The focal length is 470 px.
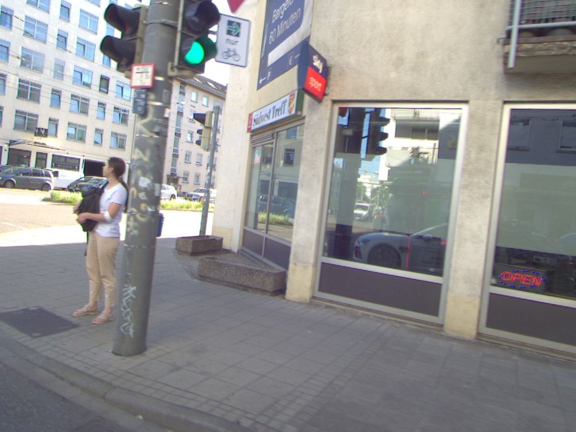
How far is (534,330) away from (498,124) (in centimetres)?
218

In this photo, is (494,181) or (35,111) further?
(35,111)

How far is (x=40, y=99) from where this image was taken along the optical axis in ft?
142

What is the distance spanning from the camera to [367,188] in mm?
6054

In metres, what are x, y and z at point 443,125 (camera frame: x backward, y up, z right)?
(-6.16, 1.12, 1.99)

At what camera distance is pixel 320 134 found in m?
6.21

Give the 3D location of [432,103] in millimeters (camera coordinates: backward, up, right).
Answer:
(-5726, 1297, 1722)

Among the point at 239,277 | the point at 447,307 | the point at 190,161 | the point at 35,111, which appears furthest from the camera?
the point at 190,161

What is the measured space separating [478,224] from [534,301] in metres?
0.95

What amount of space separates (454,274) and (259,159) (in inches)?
272

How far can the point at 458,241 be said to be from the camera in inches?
217

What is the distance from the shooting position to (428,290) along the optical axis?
569 cm

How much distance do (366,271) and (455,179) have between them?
4.93 ft

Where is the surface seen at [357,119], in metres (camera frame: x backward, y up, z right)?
(-7.14, 1.40, 1.05)

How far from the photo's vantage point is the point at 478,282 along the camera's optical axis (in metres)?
5.42

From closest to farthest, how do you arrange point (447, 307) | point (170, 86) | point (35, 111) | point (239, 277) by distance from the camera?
point (170, 86), point (447, 307), point (239, 277), point (35, 111)

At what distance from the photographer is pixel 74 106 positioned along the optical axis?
4698 centimetres

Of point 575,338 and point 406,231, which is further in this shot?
point 406,231

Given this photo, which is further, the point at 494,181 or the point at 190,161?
the point at 190,161

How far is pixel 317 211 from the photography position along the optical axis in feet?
20.4

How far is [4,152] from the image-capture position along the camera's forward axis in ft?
135

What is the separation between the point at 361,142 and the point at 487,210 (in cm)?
435

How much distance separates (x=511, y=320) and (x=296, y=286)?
8.30 feet
